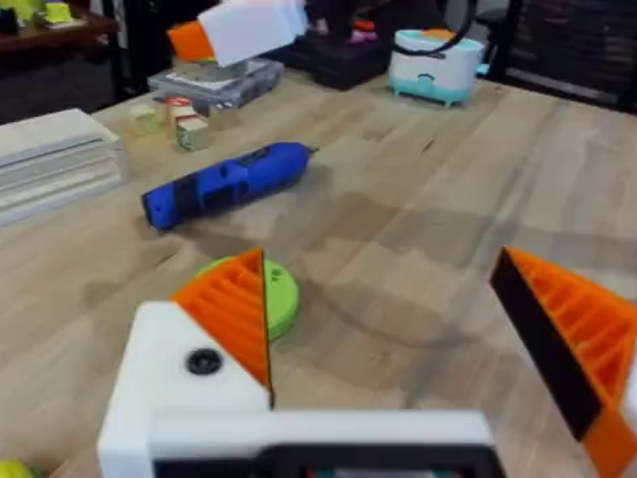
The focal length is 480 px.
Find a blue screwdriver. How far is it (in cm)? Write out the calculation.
Position in the image: (226, 183)
Opposite edges: (221, 162), (236, 205)
Size in pixels = √((236 − 221)² + (205 − 162)²) = 46 px
Actual size ≈ 4.7 cm
Distance = focal length × actual size ÷ size in pixels = 480 × 4.7 ÷ 46 = 49.0 cm
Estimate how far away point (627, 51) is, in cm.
136.3
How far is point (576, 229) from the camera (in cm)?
51.6
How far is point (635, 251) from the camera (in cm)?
48.8
